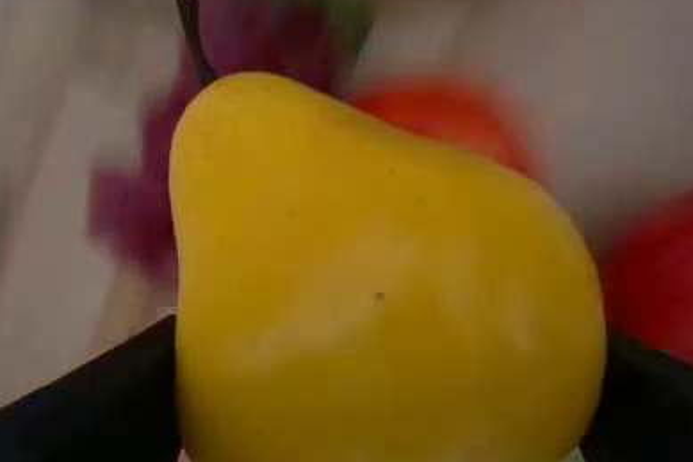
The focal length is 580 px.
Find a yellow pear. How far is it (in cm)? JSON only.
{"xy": [375, 305], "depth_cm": 7.4}
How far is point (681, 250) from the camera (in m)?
0.185
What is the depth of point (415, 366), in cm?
7.3
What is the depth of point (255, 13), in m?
0.214
